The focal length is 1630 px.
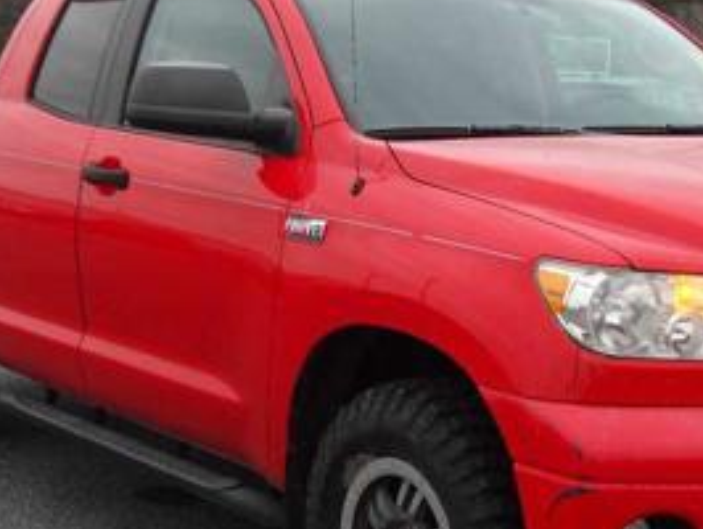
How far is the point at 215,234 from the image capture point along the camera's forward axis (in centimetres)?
445

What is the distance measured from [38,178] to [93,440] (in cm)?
87

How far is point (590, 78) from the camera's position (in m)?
4.79

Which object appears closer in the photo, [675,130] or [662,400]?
[662,400]

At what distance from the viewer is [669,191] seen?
3664 mm

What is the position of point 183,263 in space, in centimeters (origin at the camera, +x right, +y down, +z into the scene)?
(-46, 0, 457)

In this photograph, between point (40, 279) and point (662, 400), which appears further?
point (40, 279)

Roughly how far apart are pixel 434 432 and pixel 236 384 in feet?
2.86

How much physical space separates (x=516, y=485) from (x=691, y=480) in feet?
1.27

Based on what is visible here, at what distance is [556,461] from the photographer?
11.0ft

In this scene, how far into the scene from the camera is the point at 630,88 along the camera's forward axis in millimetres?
4840

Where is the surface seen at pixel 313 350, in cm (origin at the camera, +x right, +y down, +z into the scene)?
(-9, 21, 408)

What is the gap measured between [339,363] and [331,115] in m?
0.65

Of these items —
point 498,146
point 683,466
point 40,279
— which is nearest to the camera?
point 683,466

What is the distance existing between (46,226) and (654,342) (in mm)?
2488

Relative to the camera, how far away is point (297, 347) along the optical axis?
162 inches

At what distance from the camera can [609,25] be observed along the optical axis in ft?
16.8

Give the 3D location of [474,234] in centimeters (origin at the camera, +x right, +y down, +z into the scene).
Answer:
(27, -7, 363)

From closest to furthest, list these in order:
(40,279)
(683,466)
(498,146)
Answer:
(683,466)
(498,146)
(40,279)

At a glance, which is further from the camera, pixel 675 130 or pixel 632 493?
pixel 675 130

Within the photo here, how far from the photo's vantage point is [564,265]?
11.3 ft

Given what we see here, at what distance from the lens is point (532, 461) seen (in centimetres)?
341

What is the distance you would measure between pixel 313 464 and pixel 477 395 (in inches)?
25.2
